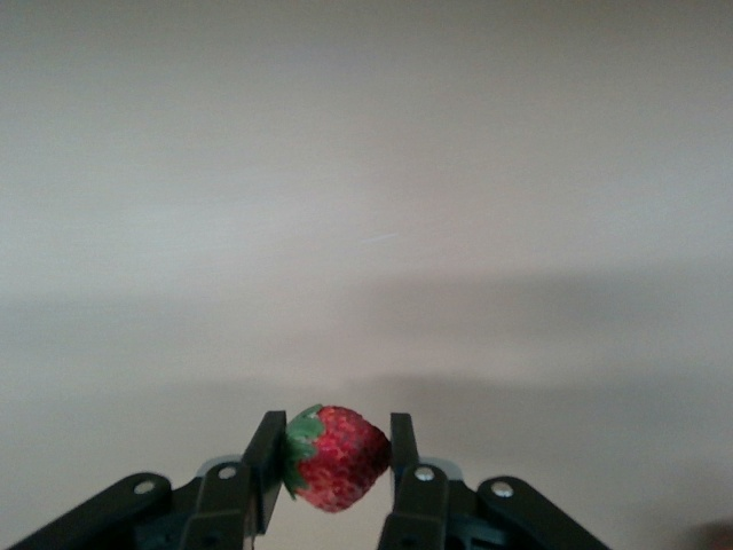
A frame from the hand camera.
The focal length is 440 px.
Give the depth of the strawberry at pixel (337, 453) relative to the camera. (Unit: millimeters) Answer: 137mm
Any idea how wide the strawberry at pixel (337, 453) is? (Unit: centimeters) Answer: 3cm
